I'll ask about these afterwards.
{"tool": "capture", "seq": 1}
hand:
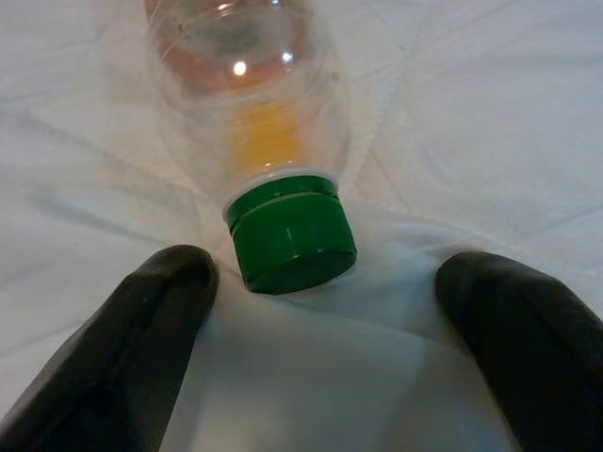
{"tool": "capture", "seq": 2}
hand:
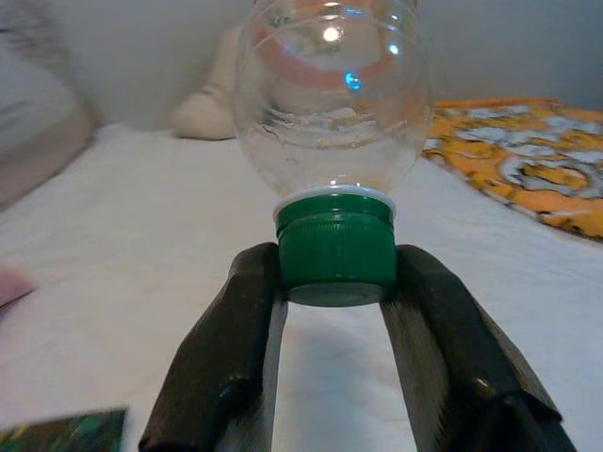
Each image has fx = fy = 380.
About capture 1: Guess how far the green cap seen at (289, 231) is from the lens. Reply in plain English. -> 88 mm or so.
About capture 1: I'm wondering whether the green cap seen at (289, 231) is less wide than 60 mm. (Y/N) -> Y.
